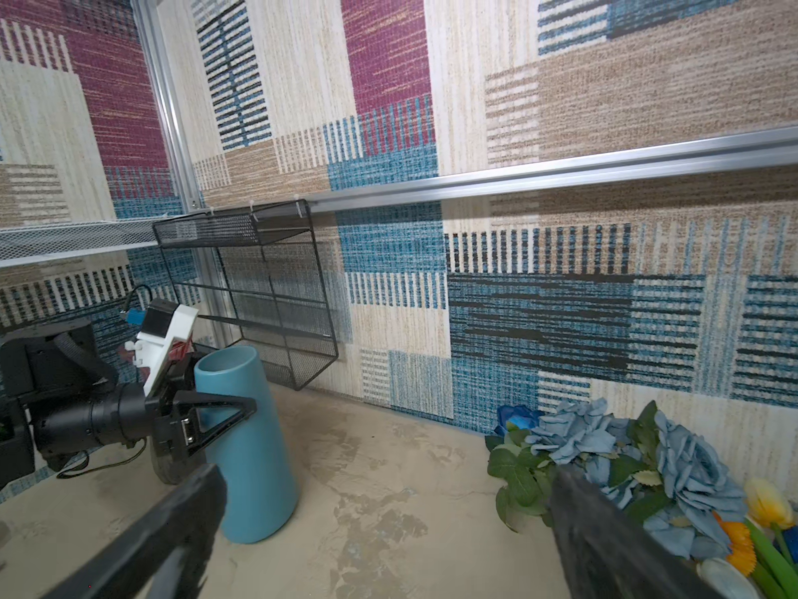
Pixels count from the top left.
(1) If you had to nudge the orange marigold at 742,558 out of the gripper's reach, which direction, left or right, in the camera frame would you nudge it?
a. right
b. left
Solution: a.
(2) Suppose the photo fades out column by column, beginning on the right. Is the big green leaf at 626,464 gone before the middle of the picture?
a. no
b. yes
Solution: b.
